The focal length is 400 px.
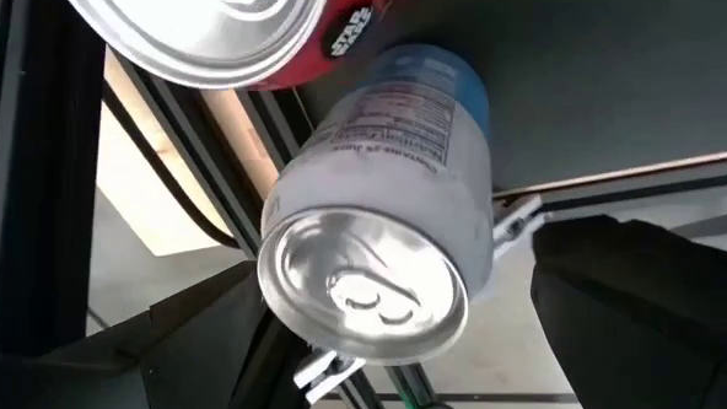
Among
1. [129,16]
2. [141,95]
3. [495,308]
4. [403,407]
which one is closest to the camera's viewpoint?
[129,16]

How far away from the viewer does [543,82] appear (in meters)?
0.182

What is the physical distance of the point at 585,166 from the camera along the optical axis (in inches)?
7.92

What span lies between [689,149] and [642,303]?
0.155m

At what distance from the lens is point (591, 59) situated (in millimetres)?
172

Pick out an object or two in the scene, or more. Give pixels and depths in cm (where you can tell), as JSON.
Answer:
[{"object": "pale blue-and-white can", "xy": [386, 216], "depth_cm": 9.1}, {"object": "red can", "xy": [229, 27]}]

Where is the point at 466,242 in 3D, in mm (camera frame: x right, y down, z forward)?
(26, 10, 100)

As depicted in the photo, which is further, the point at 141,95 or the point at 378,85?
the point at 141,95

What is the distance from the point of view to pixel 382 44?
0.611 feet

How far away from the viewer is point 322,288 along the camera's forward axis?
0.114 m

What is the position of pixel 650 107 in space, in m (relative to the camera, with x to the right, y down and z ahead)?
(0.129, -0.044, 0.178)

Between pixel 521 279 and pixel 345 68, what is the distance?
0.172 m

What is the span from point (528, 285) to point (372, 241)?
19.6 centimetres

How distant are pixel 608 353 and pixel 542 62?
14.0 cm

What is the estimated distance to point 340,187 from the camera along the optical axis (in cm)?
9.4

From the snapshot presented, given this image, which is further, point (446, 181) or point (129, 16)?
point (446, 181)

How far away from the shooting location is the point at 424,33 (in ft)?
0.589

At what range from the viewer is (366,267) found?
0.106 meters
